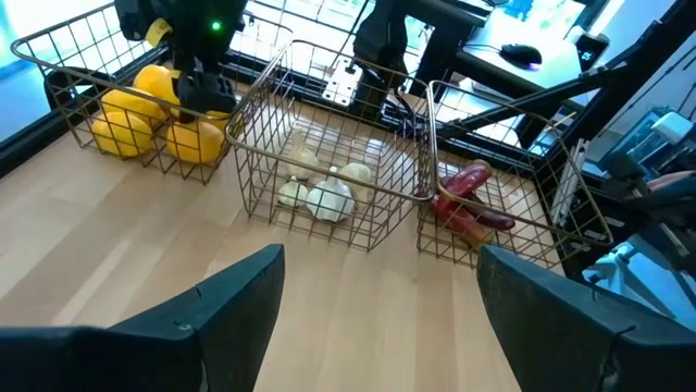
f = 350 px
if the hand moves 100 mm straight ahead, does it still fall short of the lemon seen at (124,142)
yes
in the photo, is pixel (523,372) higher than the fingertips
No.
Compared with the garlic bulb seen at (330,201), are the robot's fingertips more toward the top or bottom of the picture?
The robot's fingertips are nearer the bottom of the picture than the garlic bulb seen at (330,201).
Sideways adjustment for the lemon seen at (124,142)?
Close to 282 mm to the left.
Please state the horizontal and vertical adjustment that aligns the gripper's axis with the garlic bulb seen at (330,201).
Move the gripper 38 mm to the left and 99 mm down.
